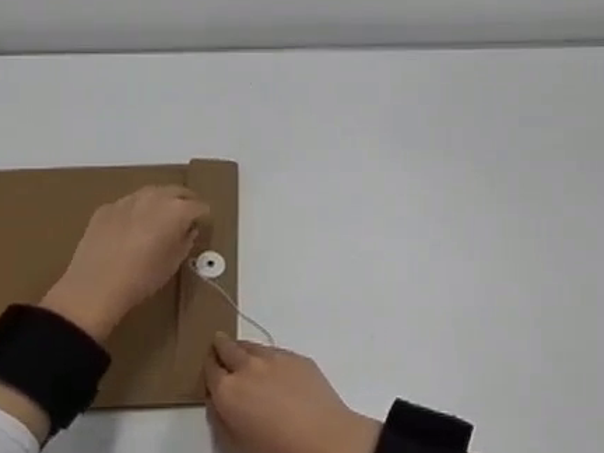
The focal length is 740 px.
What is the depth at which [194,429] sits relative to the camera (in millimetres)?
571

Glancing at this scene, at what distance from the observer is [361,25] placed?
828 millimetres

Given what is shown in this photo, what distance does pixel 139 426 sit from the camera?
573 millimetres

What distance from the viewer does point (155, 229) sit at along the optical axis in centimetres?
54.2

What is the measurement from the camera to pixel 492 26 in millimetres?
842

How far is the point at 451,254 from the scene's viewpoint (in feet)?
2.150

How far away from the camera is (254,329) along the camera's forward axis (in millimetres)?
618

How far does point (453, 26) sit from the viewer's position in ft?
2.742

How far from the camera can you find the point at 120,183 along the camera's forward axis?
695 millimetres
